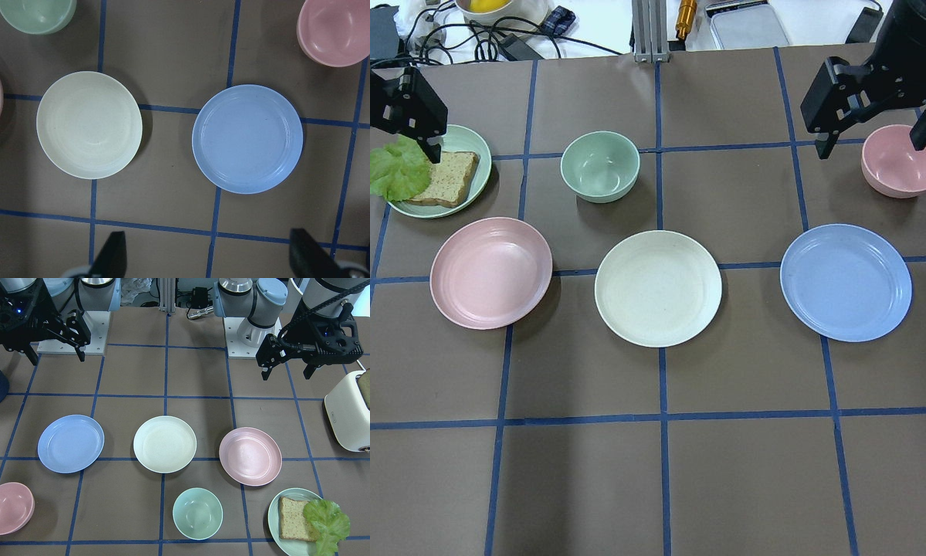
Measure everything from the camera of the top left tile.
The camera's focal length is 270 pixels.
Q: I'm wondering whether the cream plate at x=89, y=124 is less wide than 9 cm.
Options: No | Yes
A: No
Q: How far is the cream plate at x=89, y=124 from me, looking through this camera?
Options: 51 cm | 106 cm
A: 51 cm
